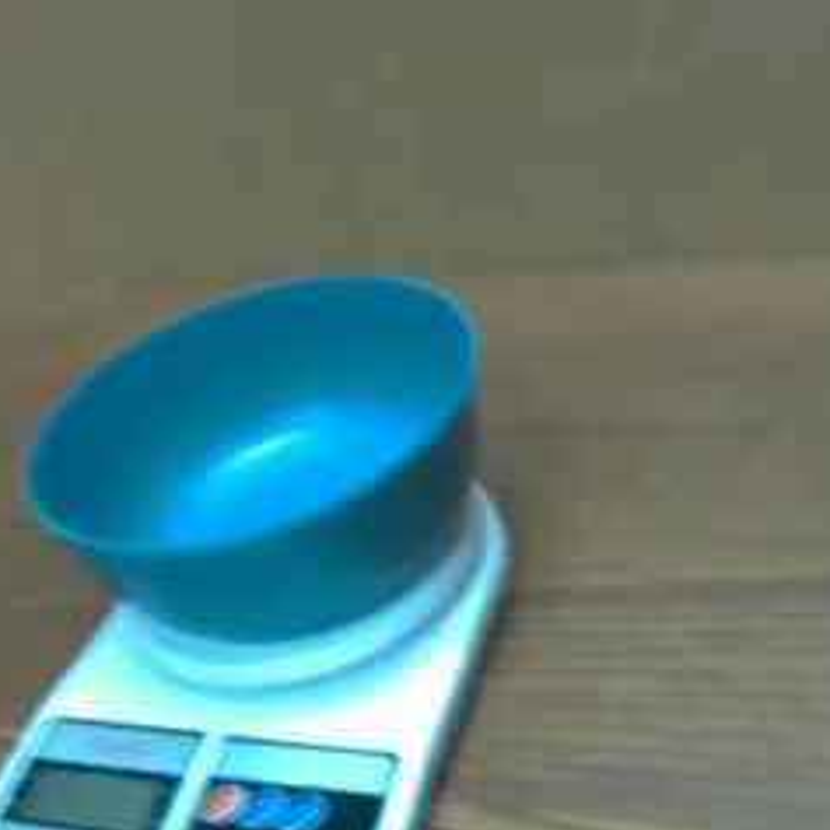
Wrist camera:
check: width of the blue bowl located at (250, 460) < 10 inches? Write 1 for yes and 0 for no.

1

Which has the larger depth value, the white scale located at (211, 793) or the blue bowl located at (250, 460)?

The blue bowl.

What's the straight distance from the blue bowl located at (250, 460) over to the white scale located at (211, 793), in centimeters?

15.3 centimeters.

